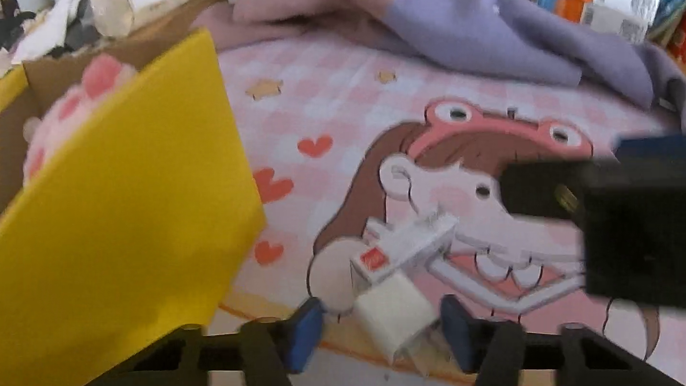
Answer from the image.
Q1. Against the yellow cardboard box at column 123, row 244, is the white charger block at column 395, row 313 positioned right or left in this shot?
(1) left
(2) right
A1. 2

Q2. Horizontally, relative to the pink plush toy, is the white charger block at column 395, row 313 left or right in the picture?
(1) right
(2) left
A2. 1

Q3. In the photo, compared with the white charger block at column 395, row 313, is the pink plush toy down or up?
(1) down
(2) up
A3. 2

